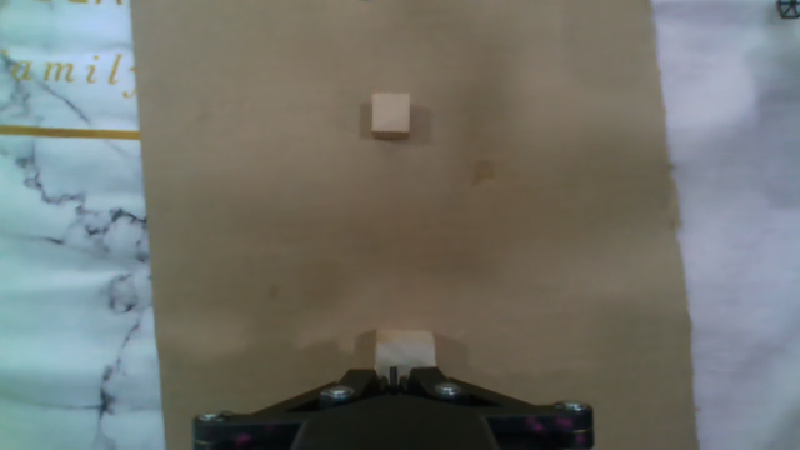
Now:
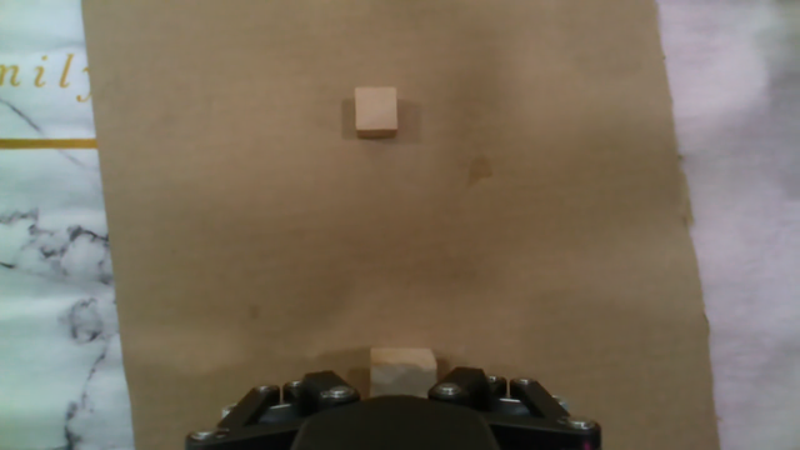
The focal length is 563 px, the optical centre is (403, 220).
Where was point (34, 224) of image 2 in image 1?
[81, 205]
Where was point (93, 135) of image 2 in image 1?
[136, 128]
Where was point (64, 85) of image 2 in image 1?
[112, 82]
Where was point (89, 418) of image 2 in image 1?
[122, 380]
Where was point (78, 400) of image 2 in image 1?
[113, 364]
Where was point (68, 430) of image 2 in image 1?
[103, 391]
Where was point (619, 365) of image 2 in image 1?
[605, 356]
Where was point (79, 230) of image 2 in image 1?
[120, 212]
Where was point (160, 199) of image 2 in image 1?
[194, 187]
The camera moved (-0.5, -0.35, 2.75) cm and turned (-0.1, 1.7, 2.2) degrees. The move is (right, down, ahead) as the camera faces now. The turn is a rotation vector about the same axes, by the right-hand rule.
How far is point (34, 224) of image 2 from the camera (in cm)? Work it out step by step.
Match in image 1: (81, 205)
Lens distortion: small
Without the rotation = (81, 205) rotated by (0.1, -1.7, -2.2) degrees = (58, 217)
Disparity in x = 58 - 34 = 24 px
Pixels from centre = 58 - 403 = -345 px
Depth = (focal length · move right - pixels from centre · move ahead) / disparity = (563 · (-0.5) - (-345) · 2.75) / 24 = (-281.5 - (-948.75)) / 24 = 667.25 / 24 = 27.8 cm
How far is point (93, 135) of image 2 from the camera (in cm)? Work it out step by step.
Match in image 1: (136, 128)
Lens distortion: small
Without the rotation = (136, 128) rotated by (0.1, -1.7, -2.2) degrees = (112, 136)
Disparity in x = 112 - 93 = 19 px
Pixels from centre = 112 - 403 = -291 px
Depth = (focal length · move right - pixels from centre · move ahead) / disparity = (563 · (-0.5) - (-291) · 2.75) / 19 = (-281.5 - (-800.25)) / 19 = 518.75 / 19 = 27.3 cm
